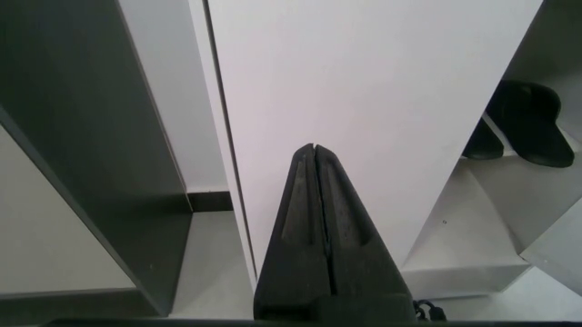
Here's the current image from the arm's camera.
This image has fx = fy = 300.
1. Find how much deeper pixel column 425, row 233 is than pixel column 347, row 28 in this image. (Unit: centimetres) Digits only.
31.4
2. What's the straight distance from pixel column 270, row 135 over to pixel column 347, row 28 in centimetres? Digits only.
11.2
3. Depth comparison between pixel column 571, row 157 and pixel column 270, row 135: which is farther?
pixel column 571, row 157
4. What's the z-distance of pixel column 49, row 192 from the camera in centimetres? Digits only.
30.9
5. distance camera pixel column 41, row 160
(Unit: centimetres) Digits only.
28.0
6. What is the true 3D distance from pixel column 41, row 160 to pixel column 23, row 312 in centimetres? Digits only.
43.5
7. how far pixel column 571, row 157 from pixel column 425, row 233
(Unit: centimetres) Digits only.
23.6
